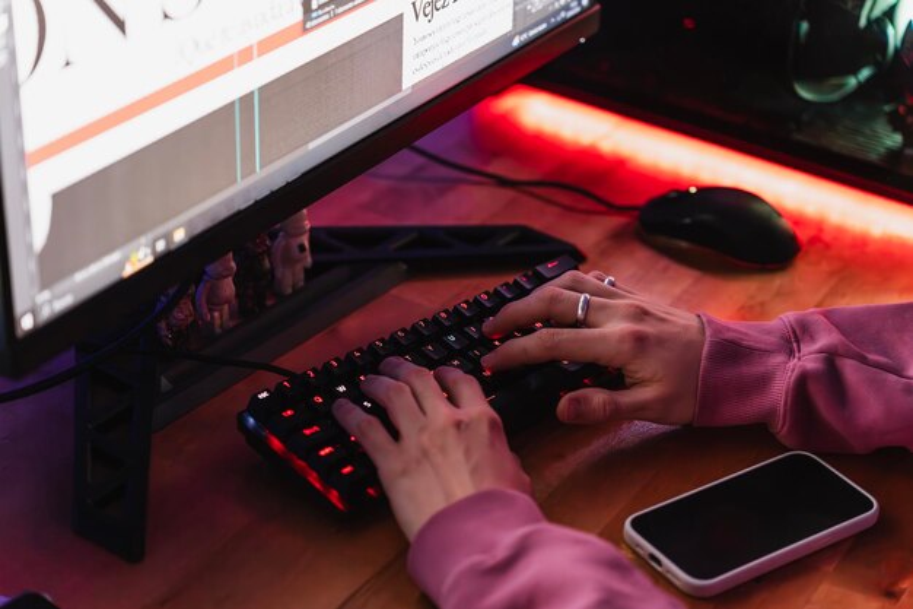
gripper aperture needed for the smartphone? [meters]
Around 0.06m
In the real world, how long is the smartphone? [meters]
Around 0.14m
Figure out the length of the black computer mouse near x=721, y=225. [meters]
Around 0.12m
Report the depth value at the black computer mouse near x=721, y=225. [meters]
Around 1.46m
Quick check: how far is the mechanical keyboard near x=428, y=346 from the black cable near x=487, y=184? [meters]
Around 0.32m
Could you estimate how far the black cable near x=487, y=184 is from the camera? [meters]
Around 1.55m
